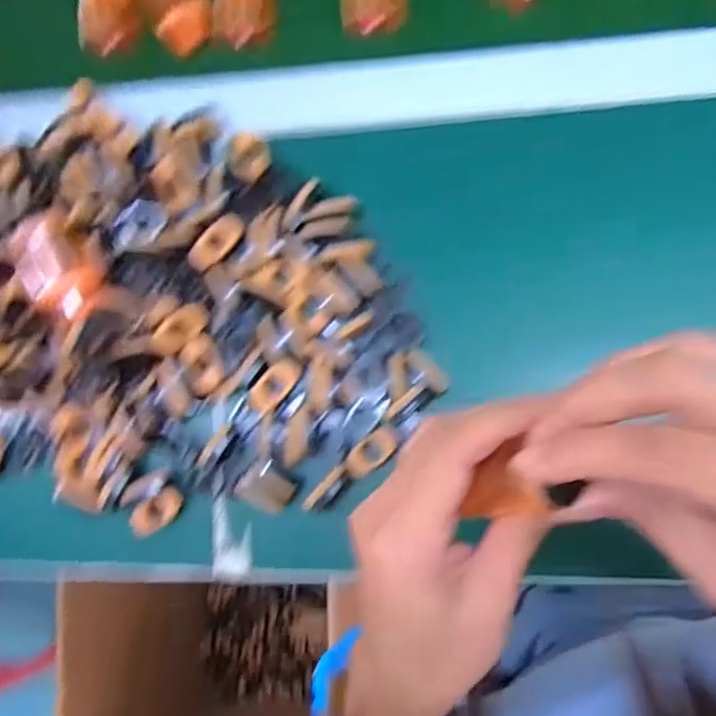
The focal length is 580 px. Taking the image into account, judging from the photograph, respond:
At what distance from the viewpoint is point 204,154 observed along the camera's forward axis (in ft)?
1.318

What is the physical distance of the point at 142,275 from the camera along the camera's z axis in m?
0.385

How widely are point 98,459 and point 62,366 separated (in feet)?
0.212

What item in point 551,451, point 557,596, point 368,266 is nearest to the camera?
point 551,451

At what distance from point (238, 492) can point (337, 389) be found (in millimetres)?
92

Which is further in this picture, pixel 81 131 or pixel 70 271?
pixel 81 131

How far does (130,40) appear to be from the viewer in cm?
45.4

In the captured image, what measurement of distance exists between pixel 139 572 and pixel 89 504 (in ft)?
0.182

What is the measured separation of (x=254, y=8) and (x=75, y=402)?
0.297 metres

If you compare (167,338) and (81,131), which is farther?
(81,131)

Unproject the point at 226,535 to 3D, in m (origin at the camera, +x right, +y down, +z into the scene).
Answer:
(-0.085, 0.117, 0.378)

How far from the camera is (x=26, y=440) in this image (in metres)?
0.402

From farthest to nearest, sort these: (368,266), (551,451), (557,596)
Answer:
(557,596) > (368,266) > (551,451)

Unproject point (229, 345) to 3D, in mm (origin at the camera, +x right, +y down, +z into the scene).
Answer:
(-82, -7, 378)

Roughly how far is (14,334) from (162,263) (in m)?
0.103

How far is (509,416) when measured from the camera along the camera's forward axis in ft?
0.622

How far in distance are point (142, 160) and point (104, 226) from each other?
52 millimetres

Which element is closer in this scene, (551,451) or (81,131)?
(551,451)

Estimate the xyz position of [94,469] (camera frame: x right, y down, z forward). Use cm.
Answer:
(-17.3, 7.4, 38.7)

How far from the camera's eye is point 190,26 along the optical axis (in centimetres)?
43.0

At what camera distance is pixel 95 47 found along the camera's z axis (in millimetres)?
445

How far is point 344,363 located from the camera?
1.177 ft

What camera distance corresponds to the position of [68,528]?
1.261 ft
